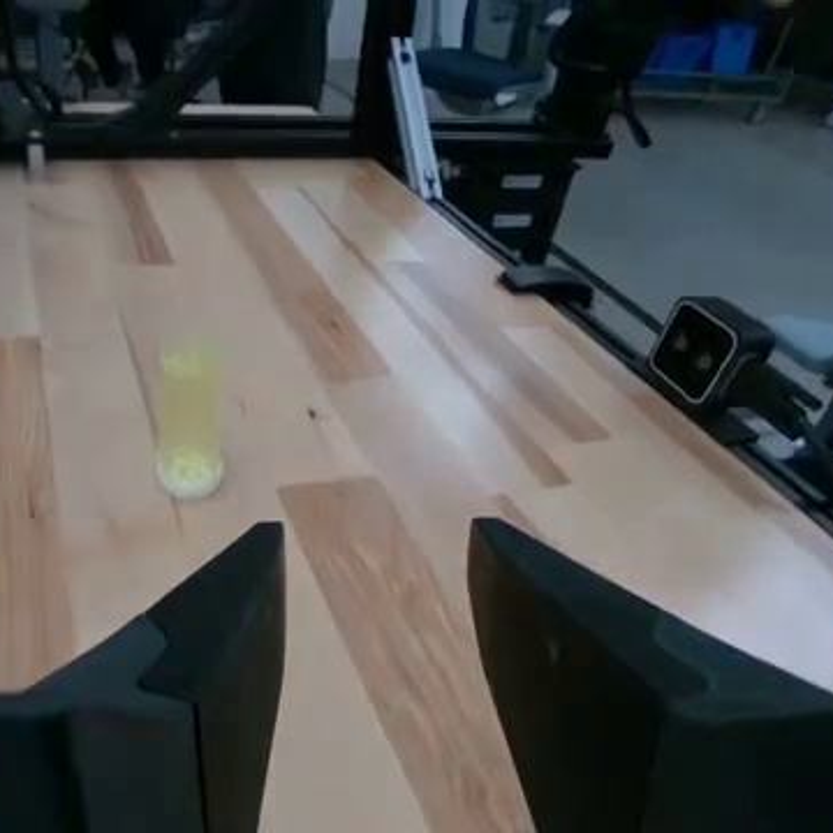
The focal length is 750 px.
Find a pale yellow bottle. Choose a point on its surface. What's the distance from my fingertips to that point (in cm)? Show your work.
Where the fingertips would meet: at (387, 554), depth ~ 11.0 cm
Pale yellow bottle: at (190, 461), depth ~ 30.0 cm
Forward = object depth - fingertip depth = 30.0 - 11.0 = 19.0 cm
Right of the fingertips ~ -6.1 cm
Down from the fingertips ~ -0.4 cm
Distance = sqrt(forward**2 + right**2 + down**2) = sqrt(19.0**2 + (-6.1)**2 + (-0.4)**2) = 20.0 cm
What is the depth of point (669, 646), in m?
0.07
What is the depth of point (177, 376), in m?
0.28
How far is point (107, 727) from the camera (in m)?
0.04
